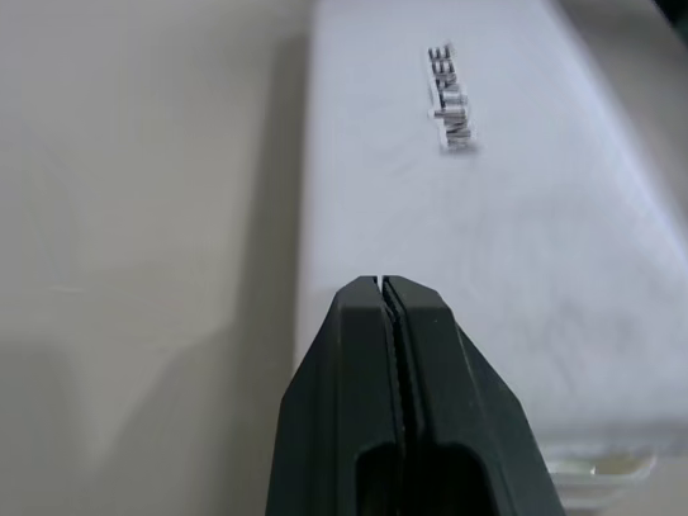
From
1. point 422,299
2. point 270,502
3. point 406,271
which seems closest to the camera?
point 270,502

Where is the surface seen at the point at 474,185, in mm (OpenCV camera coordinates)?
(31, -17, 118)

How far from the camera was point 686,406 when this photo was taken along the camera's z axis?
0.085m

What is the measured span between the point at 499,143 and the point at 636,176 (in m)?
0.032

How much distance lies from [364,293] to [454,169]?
0.055m

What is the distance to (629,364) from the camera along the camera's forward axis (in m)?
0.088

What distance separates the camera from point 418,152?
4.98 inches

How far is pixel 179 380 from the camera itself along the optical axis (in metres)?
0.117

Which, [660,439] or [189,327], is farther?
[189,327]

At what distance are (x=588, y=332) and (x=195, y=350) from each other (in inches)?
3.44

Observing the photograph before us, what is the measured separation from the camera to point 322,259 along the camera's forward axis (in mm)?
116

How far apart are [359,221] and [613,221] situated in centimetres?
5.6

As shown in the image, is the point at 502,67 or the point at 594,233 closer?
the point at 594,233

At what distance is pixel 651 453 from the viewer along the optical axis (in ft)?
0.290

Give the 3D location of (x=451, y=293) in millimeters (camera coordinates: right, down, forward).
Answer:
(22, 7, 103)

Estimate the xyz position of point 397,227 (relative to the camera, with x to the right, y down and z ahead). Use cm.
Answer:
(1.2, -0.7, 11.4)

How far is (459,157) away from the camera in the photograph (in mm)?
124

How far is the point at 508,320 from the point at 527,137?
5.1 centimetres

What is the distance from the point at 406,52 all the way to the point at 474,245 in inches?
2.84

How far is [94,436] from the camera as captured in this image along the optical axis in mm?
109

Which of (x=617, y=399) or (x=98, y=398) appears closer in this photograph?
(x=617, y=399)

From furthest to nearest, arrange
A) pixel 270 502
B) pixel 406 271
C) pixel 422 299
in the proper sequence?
pixel 406 271, pixel 422 299, pixel 270 502

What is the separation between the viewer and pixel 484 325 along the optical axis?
10.0cm
